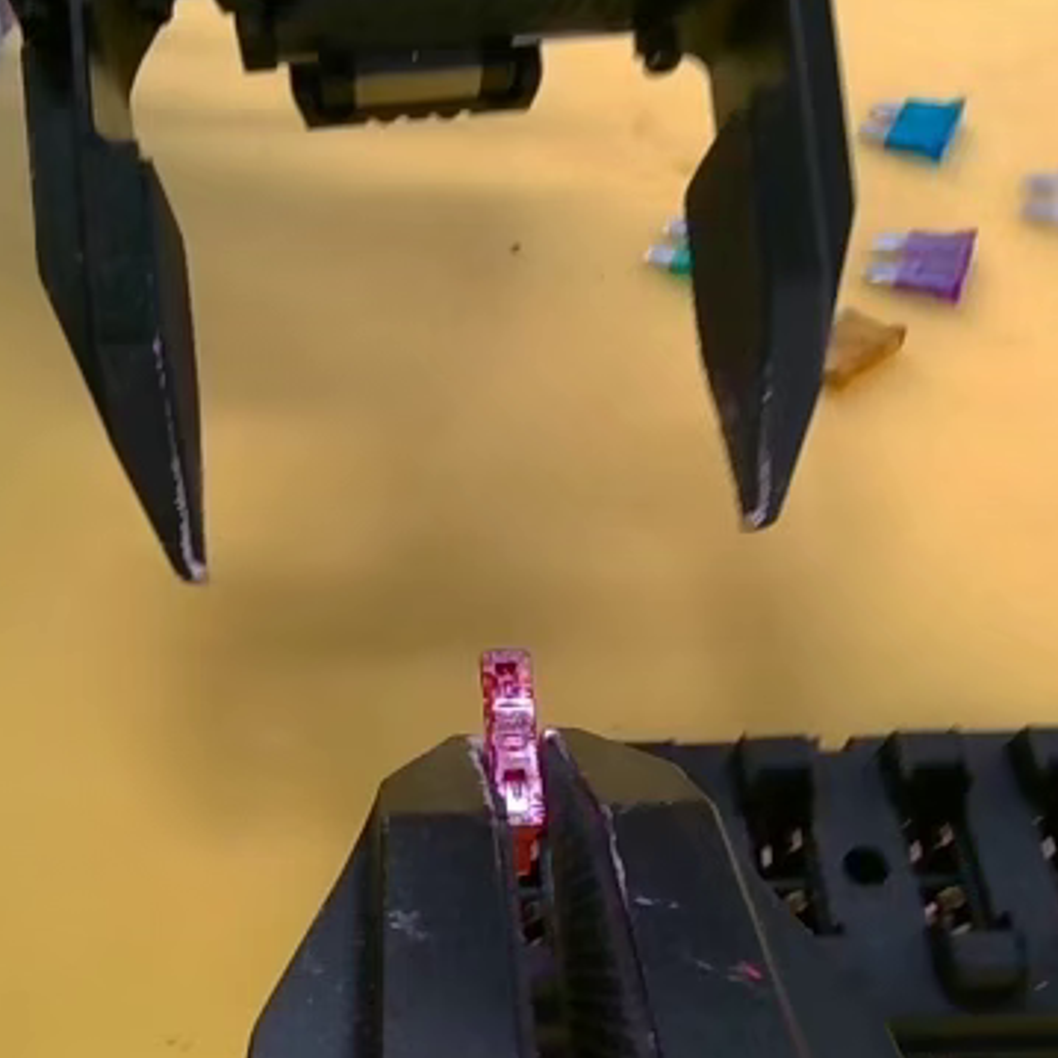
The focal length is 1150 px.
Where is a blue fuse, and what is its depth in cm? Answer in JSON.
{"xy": [915, 128], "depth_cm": 24.8}
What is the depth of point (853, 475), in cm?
19.4
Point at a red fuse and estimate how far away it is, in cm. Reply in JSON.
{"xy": [514, 755], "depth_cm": 10.1}
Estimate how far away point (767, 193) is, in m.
0.141
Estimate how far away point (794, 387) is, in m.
0.143
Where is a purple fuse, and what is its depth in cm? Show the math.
Position in the image: (926, 263)
Edges: (874, 245), (968, 268)
Span in the image = √((968 - 874)² + (268 - 245)²) = 97 px
Real span ≈ 1.8 cm
Depth = focal length · real span / span in the image = 1150 · 1.8 / 97 = 21.3 cm
